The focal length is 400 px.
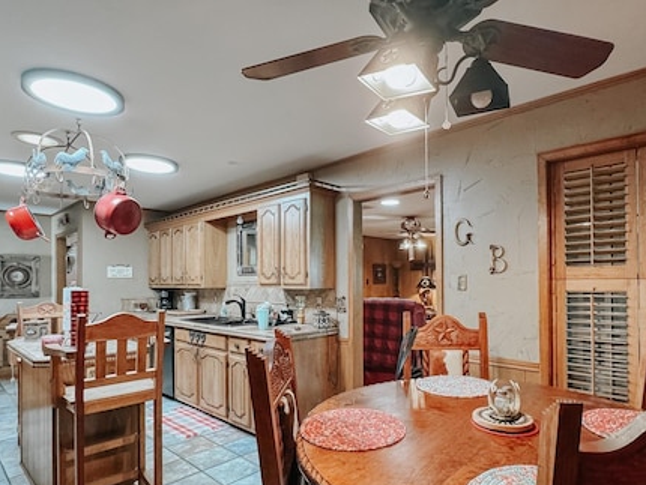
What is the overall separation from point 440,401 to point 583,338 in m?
1.24

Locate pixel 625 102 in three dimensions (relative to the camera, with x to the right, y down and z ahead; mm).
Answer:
(1649, -751, 2119)

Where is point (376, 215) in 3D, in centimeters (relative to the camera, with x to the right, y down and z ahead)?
(91, -41, 660)

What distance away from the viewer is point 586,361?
2.17 m

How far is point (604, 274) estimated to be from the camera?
2158mm

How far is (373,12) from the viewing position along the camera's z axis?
1228 millimetres

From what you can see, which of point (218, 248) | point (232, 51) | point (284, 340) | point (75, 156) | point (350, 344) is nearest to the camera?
point (284, 340)

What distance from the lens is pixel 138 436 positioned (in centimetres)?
232

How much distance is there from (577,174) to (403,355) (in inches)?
59.4

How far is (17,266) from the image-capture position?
6432 millimetres

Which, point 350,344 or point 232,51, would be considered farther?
point 350,344

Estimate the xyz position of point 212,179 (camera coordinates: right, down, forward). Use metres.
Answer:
(-1.13, -0.64, 4.43)

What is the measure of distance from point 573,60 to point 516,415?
120 centimetres

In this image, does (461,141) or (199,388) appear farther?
(199,388)

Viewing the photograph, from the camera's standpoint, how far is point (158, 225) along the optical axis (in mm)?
5648

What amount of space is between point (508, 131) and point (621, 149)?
0.65 meters

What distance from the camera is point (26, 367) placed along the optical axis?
2619 millimetres

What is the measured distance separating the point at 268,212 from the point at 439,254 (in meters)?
1.79

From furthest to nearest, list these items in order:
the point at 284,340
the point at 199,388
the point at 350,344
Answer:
the point at 199,388, the point at 350,344, the point at 284,340

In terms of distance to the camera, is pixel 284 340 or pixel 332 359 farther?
pixel 332 359

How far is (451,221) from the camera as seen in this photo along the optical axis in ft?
9.19

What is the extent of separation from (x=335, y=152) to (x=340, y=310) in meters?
1.36

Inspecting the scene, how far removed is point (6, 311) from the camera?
6.27 meters
